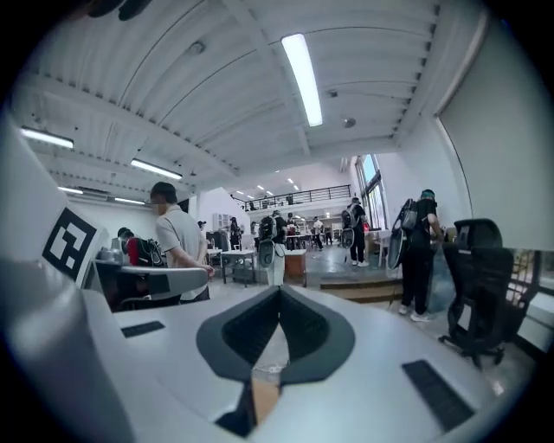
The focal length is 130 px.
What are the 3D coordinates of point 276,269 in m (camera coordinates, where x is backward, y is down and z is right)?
(-2.013, 0.742, -0.043)

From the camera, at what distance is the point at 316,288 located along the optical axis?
2206mm

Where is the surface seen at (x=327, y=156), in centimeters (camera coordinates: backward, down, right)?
(-226.2, -127.8, 92.4)

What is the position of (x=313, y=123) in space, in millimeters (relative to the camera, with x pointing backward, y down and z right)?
(-1447, -1309, 452)

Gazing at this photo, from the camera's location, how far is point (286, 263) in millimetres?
2267

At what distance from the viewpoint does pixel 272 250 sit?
1994 mm

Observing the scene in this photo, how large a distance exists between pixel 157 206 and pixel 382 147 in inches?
128.16

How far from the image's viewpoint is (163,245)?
64.7 cm

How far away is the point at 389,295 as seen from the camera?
4.449ft

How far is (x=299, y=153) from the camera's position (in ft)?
8.071

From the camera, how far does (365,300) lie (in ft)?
4.859

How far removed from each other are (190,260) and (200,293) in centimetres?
31.9

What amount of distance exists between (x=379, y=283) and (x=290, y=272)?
4.965 ft

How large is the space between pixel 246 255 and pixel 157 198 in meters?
2.233

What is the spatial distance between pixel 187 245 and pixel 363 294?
2201 mm

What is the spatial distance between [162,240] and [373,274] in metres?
2.788

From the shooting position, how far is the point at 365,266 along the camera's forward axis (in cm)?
226.6

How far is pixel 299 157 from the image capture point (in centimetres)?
246.6
